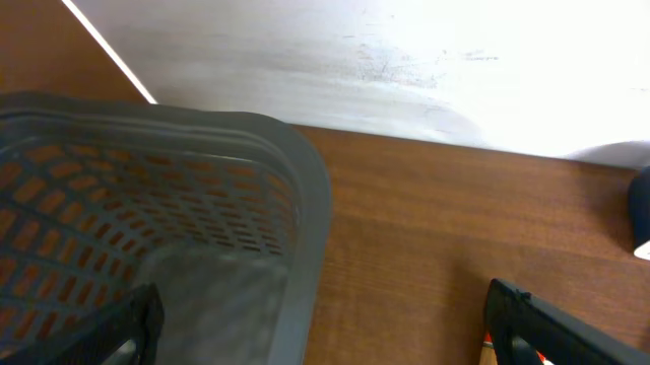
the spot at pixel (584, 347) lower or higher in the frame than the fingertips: lower
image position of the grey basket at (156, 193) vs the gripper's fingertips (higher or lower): higher
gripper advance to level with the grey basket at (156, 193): 0.22 m
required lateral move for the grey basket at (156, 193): left
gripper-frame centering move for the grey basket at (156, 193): left: 0.17 m; down: 0.08 m
